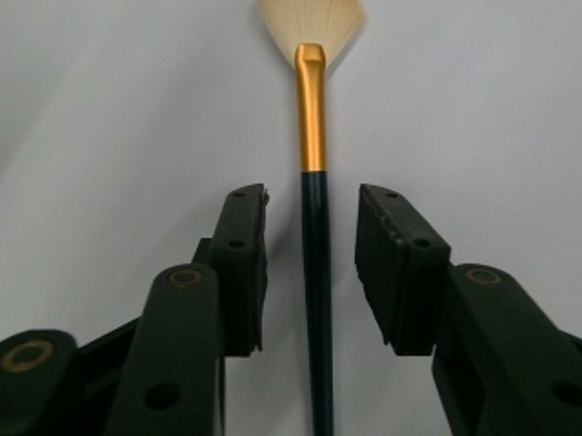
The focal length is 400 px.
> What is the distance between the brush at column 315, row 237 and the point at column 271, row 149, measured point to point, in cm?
2.8 cm
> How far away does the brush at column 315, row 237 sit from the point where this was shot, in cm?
11.1 cm
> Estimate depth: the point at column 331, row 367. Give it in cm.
11.7 cm
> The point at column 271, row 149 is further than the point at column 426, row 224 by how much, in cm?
3.3 cm
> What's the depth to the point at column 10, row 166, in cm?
11.2 cm
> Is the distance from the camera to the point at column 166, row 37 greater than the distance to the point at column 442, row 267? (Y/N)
Y
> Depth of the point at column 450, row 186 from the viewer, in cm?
11.6 cm
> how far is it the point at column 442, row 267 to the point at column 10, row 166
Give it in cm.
11.9 cm
